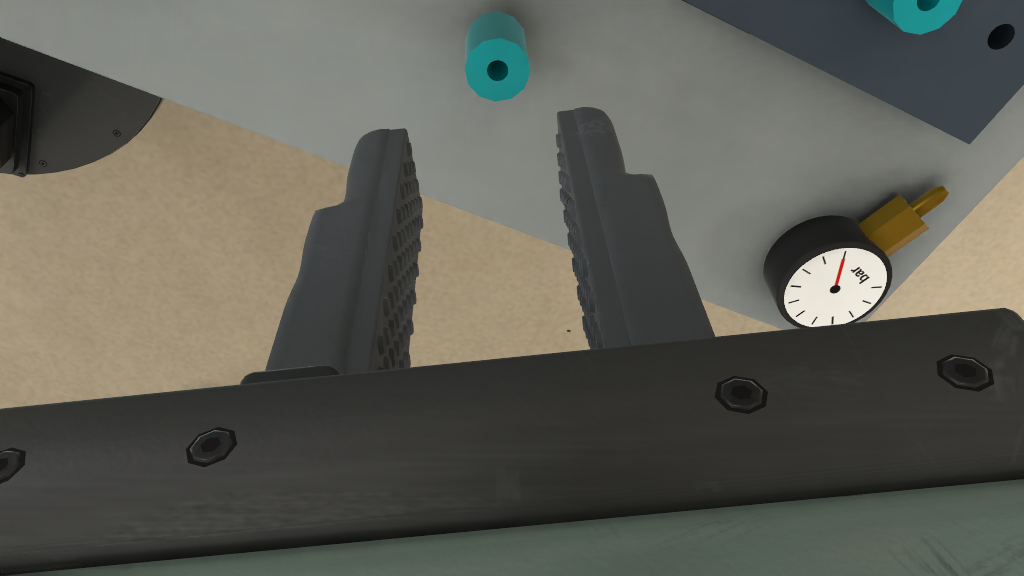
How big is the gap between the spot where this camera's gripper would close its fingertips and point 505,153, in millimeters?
103

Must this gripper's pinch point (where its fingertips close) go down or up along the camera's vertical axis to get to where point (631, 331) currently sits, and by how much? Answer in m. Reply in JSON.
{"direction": "down", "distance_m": 0.032}

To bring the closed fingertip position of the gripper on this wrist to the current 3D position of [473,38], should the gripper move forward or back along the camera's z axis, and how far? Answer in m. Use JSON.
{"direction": "forward", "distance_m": 0.051}

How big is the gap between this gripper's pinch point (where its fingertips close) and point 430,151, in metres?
0.104

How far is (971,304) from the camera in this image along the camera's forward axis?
1.371 meters

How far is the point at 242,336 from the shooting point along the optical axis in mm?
1351

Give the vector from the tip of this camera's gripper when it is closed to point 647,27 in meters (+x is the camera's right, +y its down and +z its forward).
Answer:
(0.047, -0.054, 0.077)

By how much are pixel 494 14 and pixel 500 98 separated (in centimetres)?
2.6

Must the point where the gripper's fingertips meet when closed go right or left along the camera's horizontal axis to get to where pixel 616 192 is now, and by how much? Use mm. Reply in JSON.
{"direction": "right", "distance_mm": 22}

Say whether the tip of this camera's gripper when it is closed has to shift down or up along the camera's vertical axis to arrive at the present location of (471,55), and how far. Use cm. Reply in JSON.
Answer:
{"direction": "up", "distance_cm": 3.6}

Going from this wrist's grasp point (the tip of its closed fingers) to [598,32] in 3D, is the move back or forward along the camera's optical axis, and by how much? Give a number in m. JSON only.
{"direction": "forward", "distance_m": 0.077}

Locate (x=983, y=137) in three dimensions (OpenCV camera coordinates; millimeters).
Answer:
(164, -52, 266)

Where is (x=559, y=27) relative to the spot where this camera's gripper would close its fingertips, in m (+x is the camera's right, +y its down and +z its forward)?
(0.020, -0.054, 0.076)

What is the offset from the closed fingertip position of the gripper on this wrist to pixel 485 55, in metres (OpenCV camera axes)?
(-0.002, -0.036, 0.045)

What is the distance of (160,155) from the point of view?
1133 millimetres

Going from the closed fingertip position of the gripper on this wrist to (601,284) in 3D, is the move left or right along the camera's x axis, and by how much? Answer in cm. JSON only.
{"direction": "right", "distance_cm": 1.8}

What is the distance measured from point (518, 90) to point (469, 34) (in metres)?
0.023

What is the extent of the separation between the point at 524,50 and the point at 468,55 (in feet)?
0.050

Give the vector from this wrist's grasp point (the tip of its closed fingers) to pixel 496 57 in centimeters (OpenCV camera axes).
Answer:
(0.1, -3.6, 4.6)

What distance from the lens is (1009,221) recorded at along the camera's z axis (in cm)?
126.4
